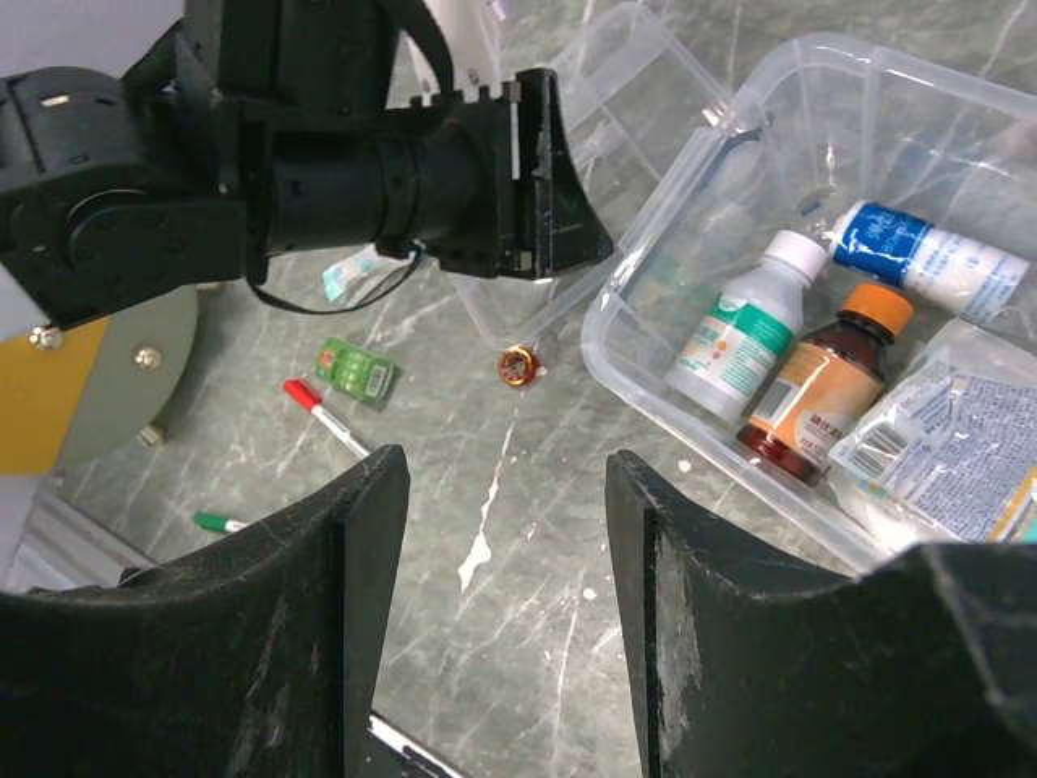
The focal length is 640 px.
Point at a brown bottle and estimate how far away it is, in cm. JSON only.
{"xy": [830, 381], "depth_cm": 29.5}
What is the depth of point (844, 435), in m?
0.298
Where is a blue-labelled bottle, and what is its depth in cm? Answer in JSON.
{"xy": [974, 279], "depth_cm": 28.6}
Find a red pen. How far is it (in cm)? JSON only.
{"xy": [300, 393], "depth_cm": 50.3}
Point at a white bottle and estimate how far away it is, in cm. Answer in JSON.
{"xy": [742, 336], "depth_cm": 31.7}
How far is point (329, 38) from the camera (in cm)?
21.0
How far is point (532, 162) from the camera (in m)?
0.304
